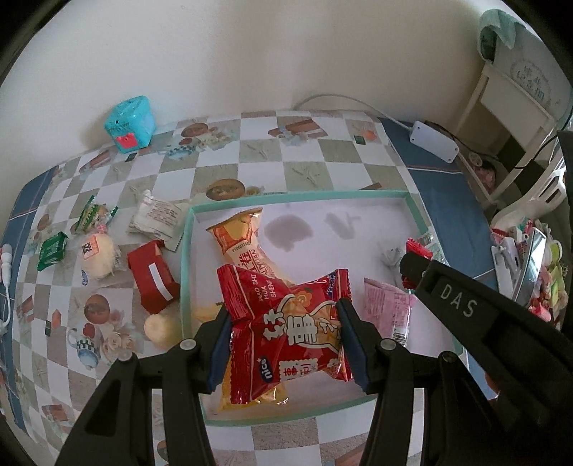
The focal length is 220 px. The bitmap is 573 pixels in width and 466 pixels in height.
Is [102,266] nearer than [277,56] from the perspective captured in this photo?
Yes

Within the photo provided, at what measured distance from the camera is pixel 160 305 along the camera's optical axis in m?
0.206

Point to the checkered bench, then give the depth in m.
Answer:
[307,168], 0.315 m

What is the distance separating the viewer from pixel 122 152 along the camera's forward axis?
319 mm

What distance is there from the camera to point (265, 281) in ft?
0.364

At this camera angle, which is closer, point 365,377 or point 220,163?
point 365,377

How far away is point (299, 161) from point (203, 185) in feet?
0.482

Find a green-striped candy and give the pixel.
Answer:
[95, 213]

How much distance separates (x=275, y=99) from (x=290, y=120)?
64mm

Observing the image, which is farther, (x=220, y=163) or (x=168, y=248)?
(x=220, y=163)

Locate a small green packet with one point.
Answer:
[51, 251]

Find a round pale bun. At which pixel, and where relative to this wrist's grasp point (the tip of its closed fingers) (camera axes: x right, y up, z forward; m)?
(96, 256), offset (-0.224, 0.022, 0.059)

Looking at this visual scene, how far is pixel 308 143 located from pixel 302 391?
13.97 inches

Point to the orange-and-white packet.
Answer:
[237,236]

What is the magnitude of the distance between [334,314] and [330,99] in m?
0.436

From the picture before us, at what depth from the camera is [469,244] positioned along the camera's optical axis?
10.98 inches

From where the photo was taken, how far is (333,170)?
12.43 inches

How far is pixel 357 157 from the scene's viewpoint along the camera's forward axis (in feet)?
1.103

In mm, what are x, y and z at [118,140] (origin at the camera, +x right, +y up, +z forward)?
(-311, 197, 284)

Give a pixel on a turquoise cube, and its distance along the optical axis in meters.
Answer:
(131, 123), 0.265 meters

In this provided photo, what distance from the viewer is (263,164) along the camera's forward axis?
0.313 m

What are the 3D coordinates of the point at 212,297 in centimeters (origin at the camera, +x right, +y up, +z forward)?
(-7.7, -5.5, 22.0)

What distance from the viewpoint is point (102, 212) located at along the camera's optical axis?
0.786 feet
